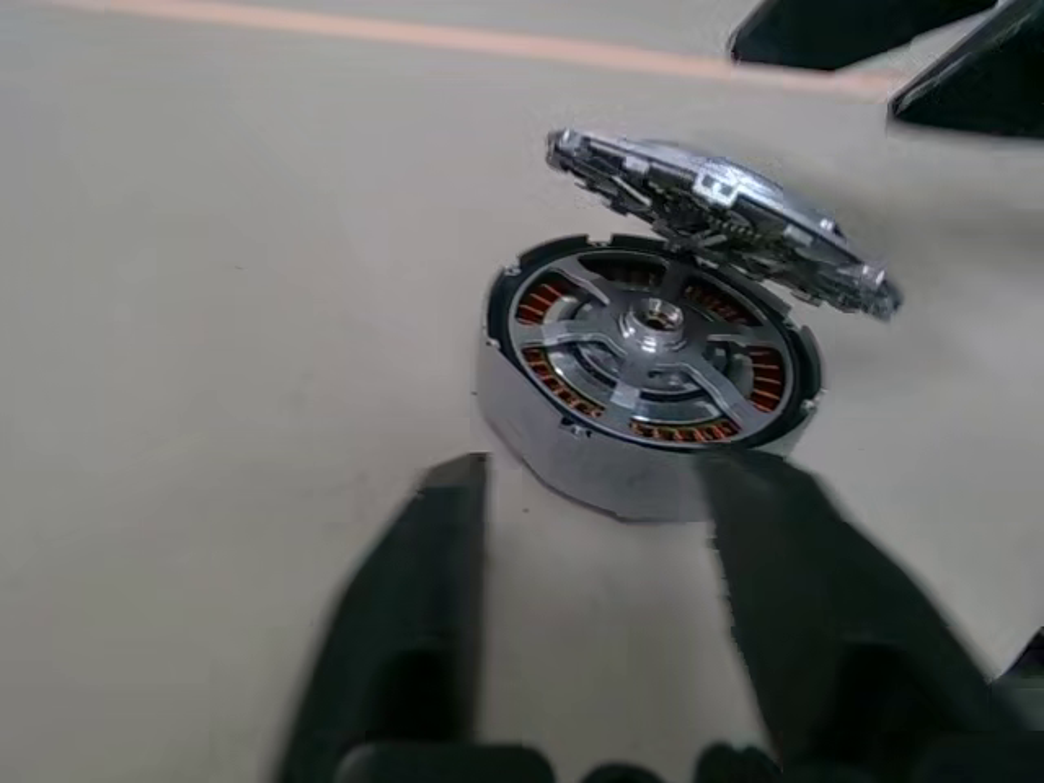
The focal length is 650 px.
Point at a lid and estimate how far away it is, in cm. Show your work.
Position in the image: (708, 204)
Edge pixels: (551, 133), (901, 298)
Apparent span = √((901 − 551)² + (298 − 133)²) = 387 px
True span ≈ 8.8 cm
Distance from the camera = focal length × true span / apparent span = 650 × 8.8 / 387 = 14.8 cm
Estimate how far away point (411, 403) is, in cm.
16.5
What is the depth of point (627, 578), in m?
0.140
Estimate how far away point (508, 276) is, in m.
0.168
